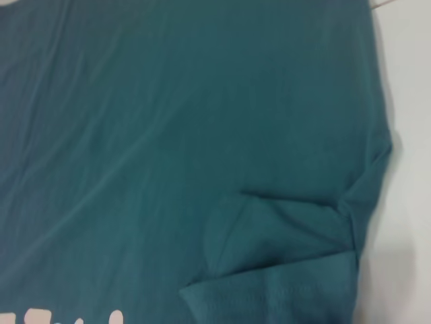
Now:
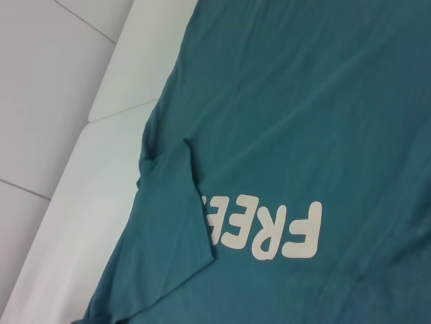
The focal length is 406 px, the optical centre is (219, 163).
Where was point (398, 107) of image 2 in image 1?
[193, 189]
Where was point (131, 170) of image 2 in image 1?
out of view
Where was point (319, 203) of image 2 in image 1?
[121, 312]
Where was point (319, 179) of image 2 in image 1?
[120, 280]
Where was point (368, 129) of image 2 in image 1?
[167, 215]
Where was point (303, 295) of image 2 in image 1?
out of view
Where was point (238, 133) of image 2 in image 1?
[25, 226]
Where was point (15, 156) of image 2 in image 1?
out of view
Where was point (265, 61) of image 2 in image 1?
[56, 136]
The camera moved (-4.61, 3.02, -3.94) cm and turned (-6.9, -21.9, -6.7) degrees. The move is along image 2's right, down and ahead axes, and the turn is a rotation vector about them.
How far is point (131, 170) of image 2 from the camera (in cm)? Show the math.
Same point in image 1: out of view, so can't triangulate
Depth by eye ~ 61.5 cm
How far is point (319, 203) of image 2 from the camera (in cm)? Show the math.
Same point in image 1: (121, 312)
Lens distortion: small
Corrected for the turn = (121, 312) rotated by (6.9, 21.9, 6.7) degrees = (266, 253)
Disparity in x = 266 - 319 = -53 px
Pixels from centre = 266 - 219 = 47 px
Depth = (focal length * move right - pixels from centre * move ahead) / disparity = (406 * (-4.61) - 47 * (-3.94)) / (-53) = (-1871.66 - (-185.18)) / (-53) = -1686.48 / (-53) = 31.8 cm
